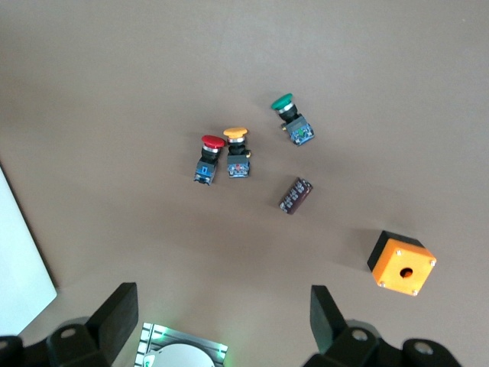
What move in the gripper's own frame would carry the fingertips to the green-capped button seen at x=284, y=99? Give it in cm. Reply in plain English.
Answer:
7.2 centimeters to the right, 15.5 centimeters up and 30.5 centimeters forward to reach the green-capped button seen at x=284, y=99.
Straight-line distance, gripper fingertips to the red-capped button seen at x=212, y=141? Give it in cm. Reply in plain English.
Answer:
The red-capped button seen at x=212, y=141 is 34.2 centimeters away.
